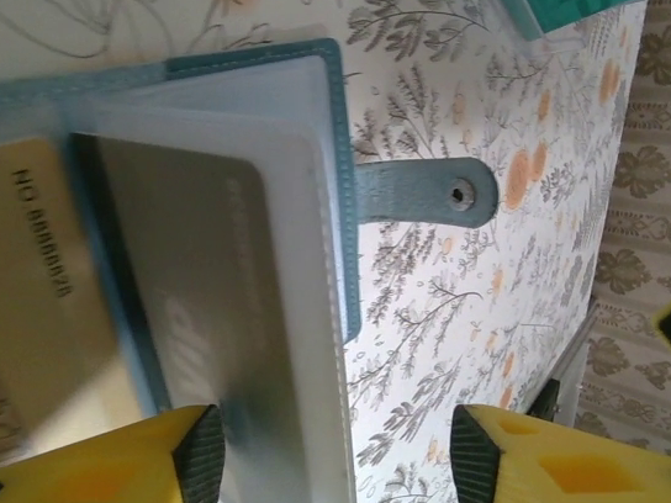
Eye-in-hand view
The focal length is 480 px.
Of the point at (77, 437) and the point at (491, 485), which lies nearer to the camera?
The point at (491, 485)
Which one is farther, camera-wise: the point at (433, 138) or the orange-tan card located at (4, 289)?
The point at (433, 138)
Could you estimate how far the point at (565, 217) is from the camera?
43.1 cm
